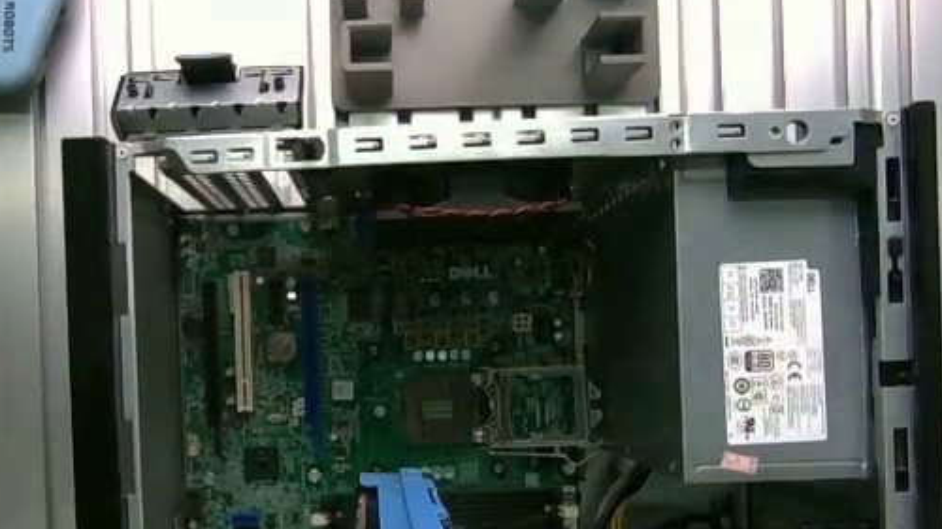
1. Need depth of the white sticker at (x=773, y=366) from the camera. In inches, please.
Roughly 12.4 in from the viewpoint.
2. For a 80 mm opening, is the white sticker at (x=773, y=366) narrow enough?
yes
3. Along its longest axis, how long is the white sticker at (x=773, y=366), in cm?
Somewhere around 7.8 cm.
